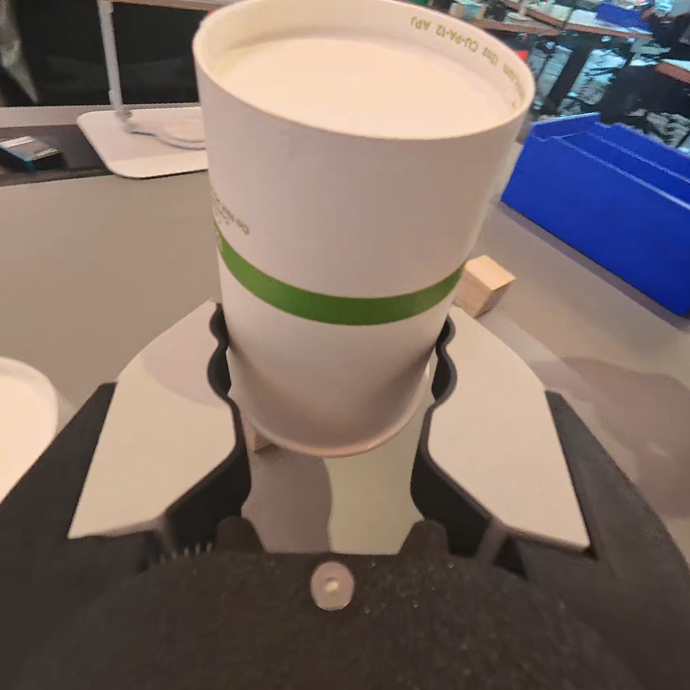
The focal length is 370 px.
Input: Is the distance from the camera to the blue bin near (619, 216) smaller than the distance from the camera to the upside-down white paper cup near (348, 202)?
A) No B) Yes
Output: A
Input: what is distance of the white stand near (145, 140) to the camera
A) 43 centimeters B) 94 centimeters C) 20 centimeters D) 9 centimeters
Output: A
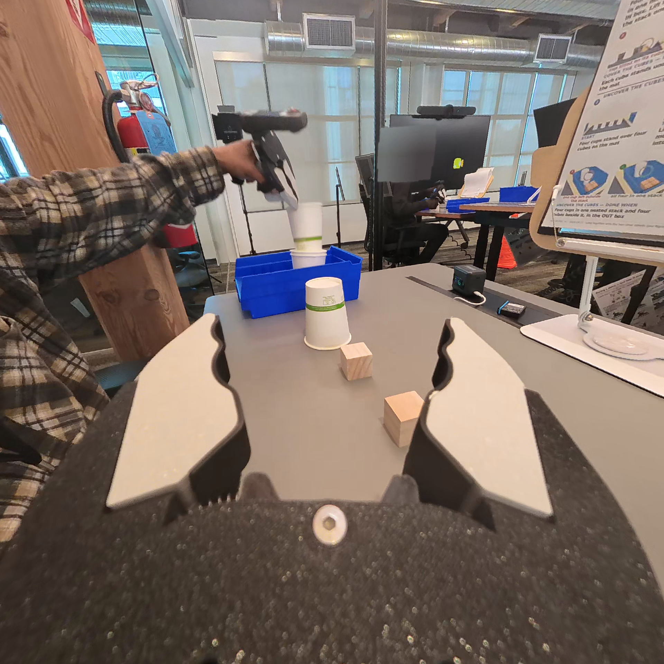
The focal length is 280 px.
Input: Is the distance from the camera to the table near (305, 412) smaller than the distance from the camera to the cups near (326, 315)?
A) Yes B) No
Output: A
Input: what is distance of the post near (47, 107) to the camera
A) 57 centimeters B) 28 centimeters
Output: A
